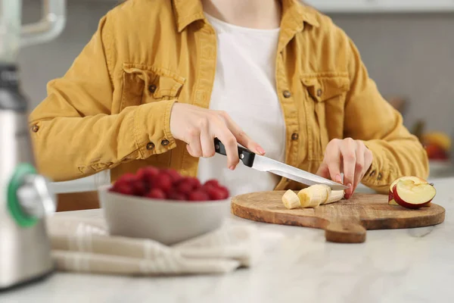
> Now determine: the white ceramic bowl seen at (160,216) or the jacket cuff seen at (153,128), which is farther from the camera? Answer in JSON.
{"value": "jacket cuff"}
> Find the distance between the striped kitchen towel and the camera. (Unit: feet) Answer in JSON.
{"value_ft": 3.6}
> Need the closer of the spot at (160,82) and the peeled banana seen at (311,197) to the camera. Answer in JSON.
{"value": "peeled banana seen at (311,197)"}
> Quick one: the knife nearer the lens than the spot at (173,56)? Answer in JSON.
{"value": true}
